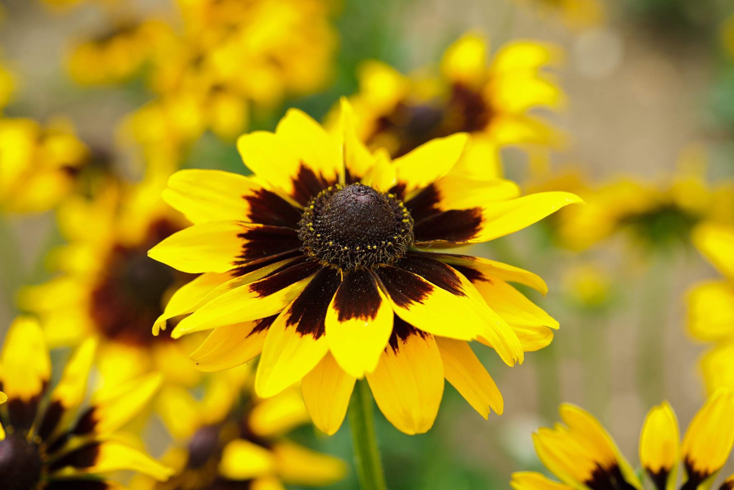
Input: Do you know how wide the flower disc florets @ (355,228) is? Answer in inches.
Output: About 0.9 in.
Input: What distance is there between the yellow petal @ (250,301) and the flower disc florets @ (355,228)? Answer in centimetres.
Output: The distance is about 2.6 cm.
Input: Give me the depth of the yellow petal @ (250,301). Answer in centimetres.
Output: 19.1 cm or so.
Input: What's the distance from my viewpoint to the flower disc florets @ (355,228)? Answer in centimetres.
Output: 20.2 cm from the camera.
